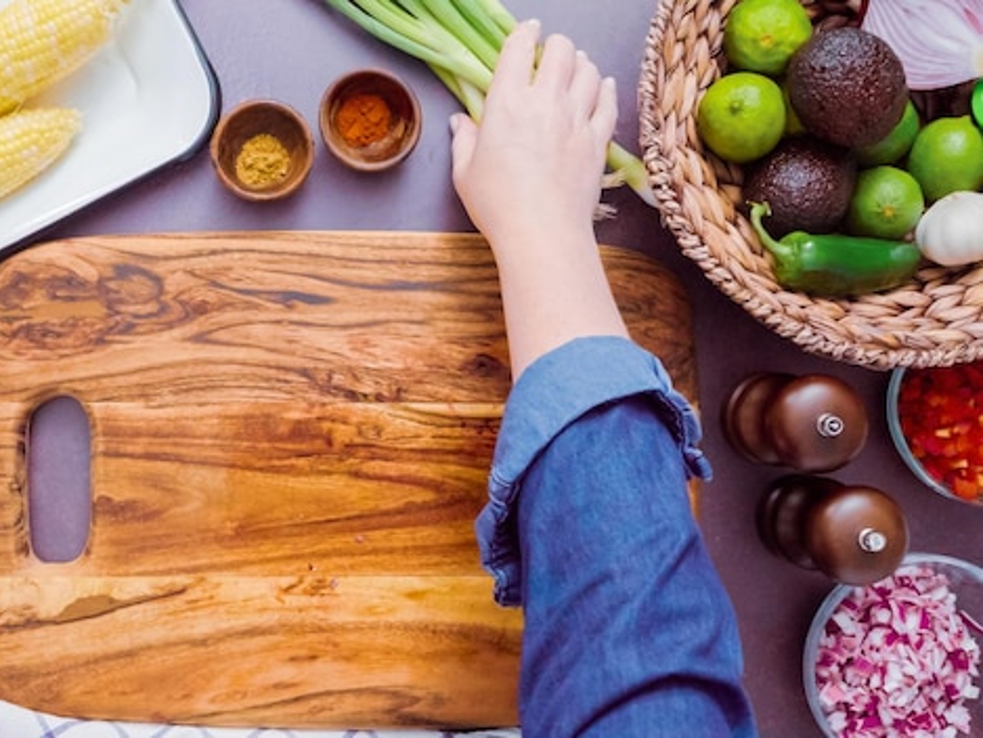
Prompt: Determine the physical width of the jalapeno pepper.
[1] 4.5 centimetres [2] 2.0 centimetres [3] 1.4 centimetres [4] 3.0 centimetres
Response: [4]

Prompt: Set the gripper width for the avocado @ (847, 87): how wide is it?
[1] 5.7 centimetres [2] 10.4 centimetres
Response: [1]

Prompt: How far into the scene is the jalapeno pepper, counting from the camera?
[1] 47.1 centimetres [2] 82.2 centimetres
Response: [2]

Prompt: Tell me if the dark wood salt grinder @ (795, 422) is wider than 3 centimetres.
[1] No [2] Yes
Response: [2]

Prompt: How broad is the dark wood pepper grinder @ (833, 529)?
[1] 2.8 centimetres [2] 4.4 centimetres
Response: [2]

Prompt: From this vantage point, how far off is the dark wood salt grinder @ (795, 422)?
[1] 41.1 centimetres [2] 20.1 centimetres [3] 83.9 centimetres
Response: [3]

